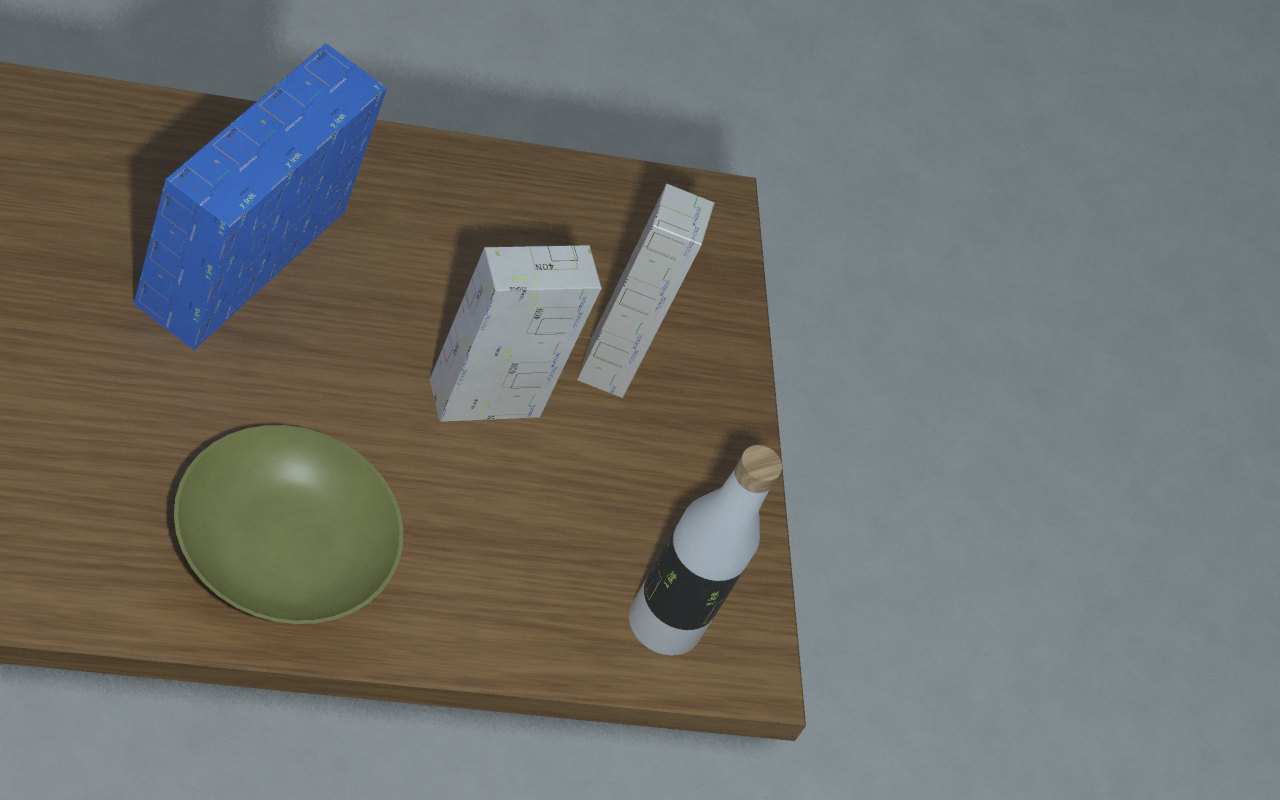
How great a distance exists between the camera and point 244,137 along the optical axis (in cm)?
212.0

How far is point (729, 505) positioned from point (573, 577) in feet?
0.66

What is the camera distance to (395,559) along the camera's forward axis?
2101mm

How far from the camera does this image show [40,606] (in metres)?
2.03

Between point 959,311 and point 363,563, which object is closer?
point 363,563

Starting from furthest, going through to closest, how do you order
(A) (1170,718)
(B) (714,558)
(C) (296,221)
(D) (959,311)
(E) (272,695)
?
(D) (959,311) → (A) (1170,718) → (E) (272,695) → (C) (296,221) → (B) (714,558)

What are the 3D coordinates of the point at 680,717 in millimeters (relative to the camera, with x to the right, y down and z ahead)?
(31, 242, 2150)

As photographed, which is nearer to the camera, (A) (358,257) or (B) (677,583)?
(B) (677,583)

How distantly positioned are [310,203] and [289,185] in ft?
0.27

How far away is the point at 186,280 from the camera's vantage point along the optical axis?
7.030 feet

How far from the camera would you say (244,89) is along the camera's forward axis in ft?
10.90

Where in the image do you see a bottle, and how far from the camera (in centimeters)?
(704, 557), 205.7 centimeters

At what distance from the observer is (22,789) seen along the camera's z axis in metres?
2.75

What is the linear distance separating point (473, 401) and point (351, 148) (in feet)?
0.72

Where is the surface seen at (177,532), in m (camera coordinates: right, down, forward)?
(-0.338, 0.097, 2.059)

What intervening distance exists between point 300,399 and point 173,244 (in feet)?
0.54

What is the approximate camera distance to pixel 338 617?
2.06 m

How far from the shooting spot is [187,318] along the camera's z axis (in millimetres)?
2173
